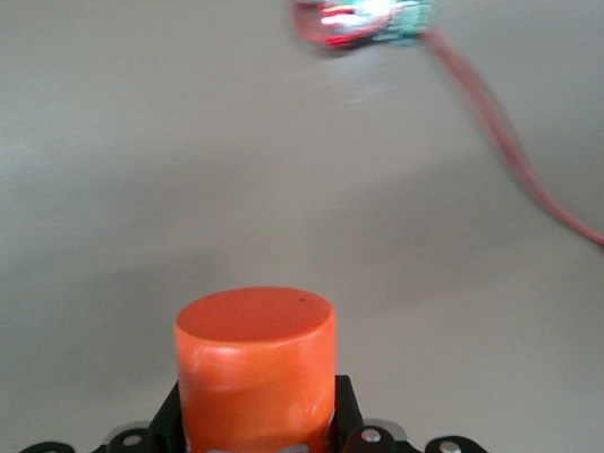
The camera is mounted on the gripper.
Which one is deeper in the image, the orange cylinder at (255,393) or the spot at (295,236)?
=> The spot at (295,236) is more distant.
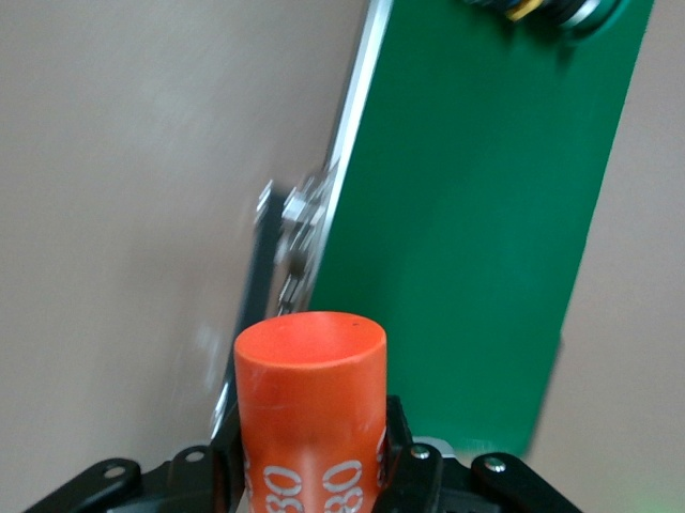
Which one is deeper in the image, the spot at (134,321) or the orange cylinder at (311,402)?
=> The spot at (134,321) is more distant.
